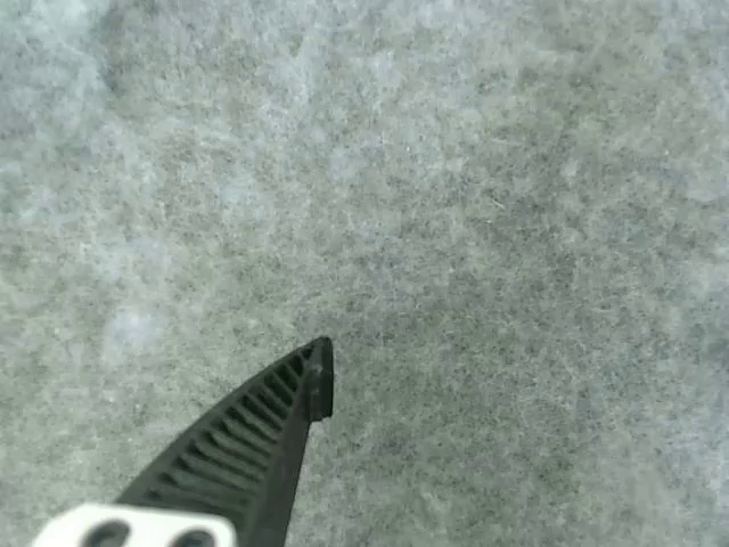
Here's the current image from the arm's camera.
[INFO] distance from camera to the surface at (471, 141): 15 cm
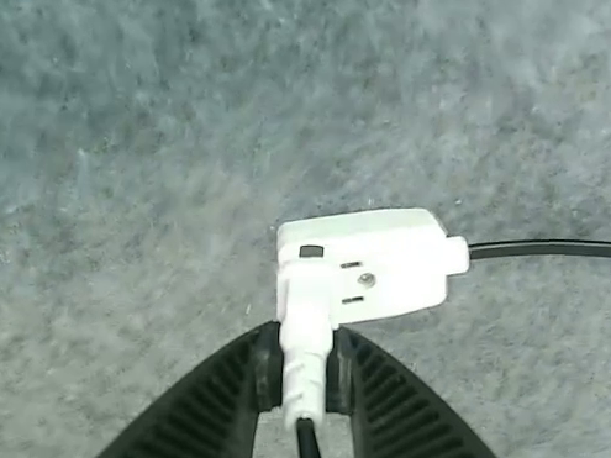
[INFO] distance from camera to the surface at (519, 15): 15 cm
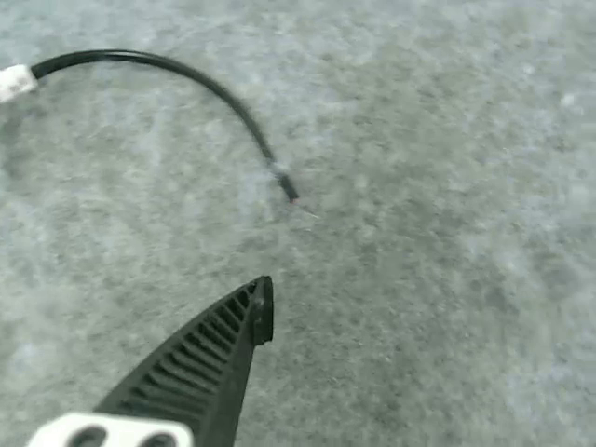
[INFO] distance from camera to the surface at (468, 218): 16 cm
